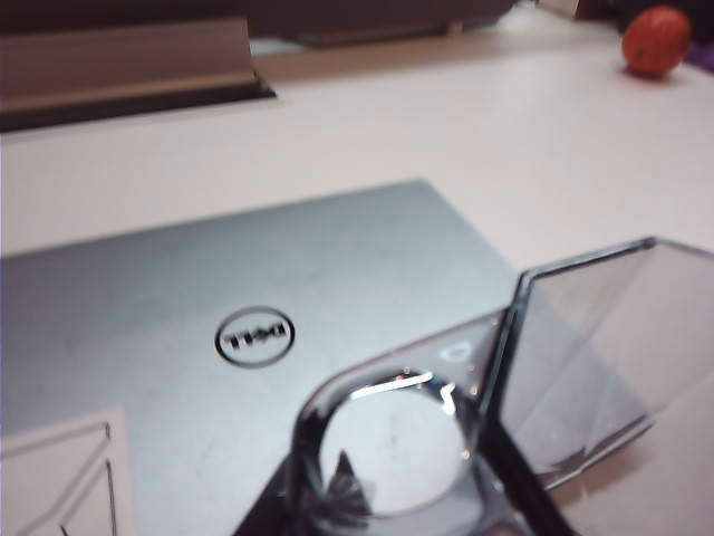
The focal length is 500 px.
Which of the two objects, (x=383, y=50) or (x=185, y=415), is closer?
(x=185, y=415)

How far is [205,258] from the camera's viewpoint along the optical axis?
308mm

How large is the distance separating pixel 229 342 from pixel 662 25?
66.1 centimetres

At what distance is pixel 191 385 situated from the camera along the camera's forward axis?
23.8 cm

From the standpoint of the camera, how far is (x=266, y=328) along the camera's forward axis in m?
0.267

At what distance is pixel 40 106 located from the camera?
515 mm

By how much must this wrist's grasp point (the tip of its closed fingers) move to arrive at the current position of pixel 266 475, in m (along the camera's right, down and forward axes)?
(-0.032, 0.046, 0.113)

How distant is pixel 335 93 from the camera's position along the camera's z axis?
579mm

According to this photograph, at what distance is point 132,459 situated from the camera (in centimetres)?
20.9

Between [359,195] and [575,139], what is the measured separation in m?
0.273

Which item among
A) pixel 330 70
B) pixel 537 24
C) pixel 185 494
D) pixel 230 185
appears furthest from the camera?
pixel 537 24

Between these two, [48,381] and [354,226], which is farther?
[354,226]

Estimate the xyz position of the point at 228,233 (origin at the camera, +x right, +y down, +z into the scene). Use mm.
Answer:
(-90, -23, 328)

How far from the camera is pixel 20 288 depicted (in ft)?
0.919

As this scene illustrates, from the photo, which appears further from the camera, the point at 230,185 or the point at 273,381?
the point at 230,185

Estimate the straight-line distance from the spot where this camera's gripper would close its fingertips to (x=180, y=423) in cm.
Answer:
15.0

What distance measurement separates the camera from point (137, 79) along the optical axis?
0.561 metres

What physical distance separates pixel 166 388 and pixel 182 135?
1.031ft

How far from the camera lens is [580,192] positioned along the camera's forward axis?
43.4 cm

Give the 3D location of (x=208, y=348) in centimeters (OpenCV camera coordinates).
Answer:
(-8.0, 4.0, 25.5)

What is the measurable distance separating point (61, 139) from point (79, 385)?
32.0 centimetres

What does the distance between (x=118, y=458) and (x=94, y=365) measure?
0.179 feet

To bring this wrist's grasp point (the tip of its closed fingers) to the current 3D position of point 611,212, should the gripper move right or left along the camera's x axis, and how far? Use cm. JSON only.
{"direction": "right", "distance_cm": 20.8}

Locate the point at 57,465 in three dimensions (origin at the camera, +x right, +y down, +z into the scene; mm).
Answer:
(-125, 79, 206)

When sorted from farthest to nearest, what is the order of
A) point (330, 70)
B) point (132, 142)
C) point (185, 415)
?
1. point (330, 70)
2. point (132, 142)
3. point (185, 415)

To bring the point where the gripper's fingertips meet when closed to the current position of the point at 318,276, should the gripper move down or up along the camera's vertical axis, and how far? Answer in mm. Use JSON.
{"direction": "up", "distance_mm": 34}

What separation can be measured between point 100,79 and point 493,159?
1.381 ft
